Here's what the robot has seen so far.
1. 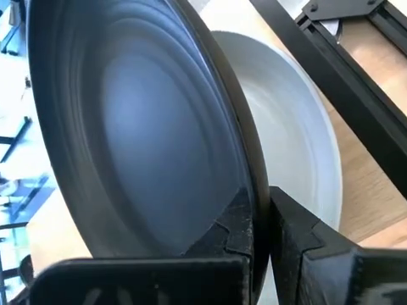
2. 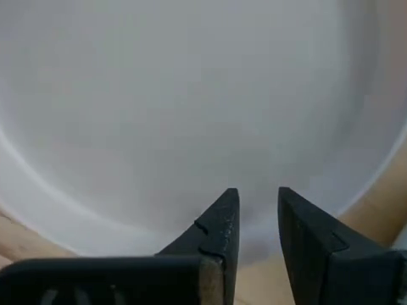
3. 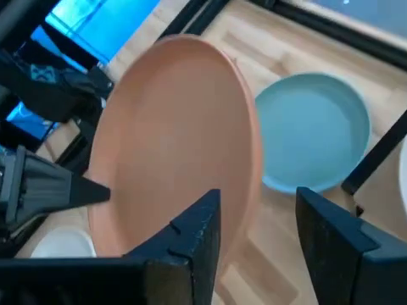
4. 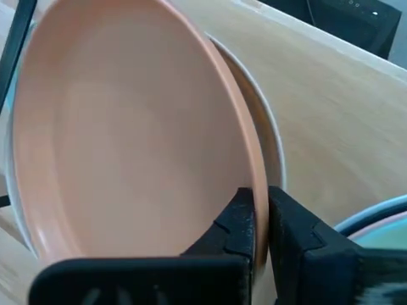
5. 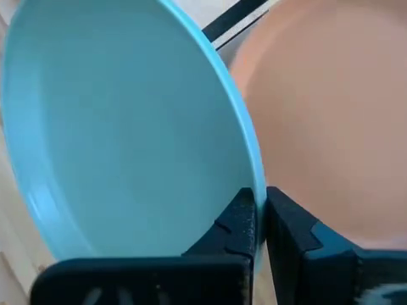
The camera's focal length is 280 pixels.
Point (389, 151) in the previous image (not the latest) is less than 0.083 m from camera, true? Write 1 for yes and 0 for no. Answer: 0
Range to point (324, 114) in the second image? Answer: Maybe 0.12 m.
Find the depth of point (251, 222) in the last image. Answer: I'd estimate 0.07 m.
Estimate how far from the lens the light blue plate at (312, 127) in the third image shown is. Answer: 0.39 m.
